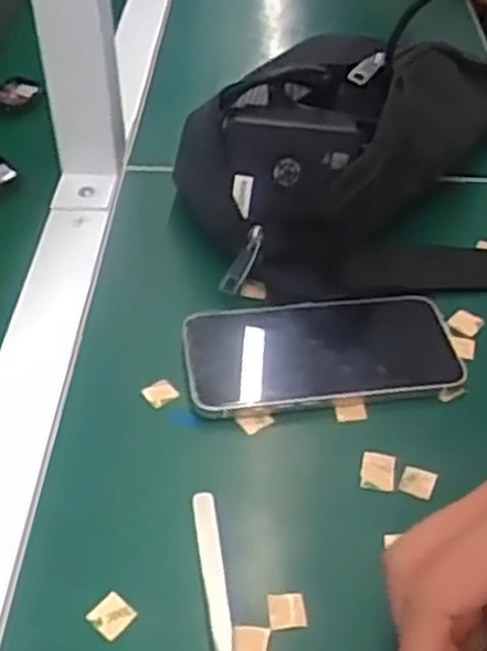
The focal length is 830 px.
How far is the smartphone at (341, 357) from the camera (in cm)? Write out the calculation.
Opposite edges: (186, 368), (450, 338)
Actual size across the view ≈ 14.4 cm
Size in pixels = sqrt((450 - 186)^2 + (368 - 338)^2) = 266 px
Depth = focal length * actual size / size in pixels = 830 * 14.4 / 266 = 44.9 cm
